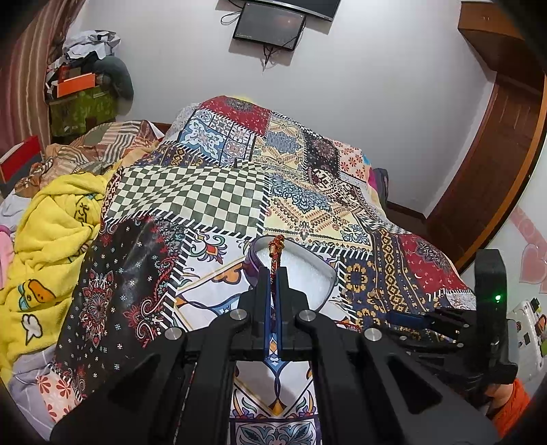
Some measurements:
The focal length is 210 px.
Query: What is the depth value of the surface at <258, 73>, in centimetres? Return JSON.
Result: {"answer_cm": 114.6}
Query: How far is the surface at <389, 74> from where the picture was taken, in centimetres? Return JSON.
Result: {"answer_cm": 108.9}
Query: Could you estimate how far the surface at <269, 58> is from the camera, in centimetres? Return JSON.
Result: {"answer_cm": 107.1}
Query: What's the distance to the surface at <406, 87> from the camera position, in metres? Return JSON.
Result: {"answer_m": 1.129}
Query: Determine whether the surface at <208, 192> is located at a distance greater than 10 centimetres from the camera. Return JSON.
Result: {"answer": true}
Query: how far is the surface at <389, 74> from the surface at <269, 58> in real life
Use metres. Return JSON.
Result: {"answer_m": 0.870}
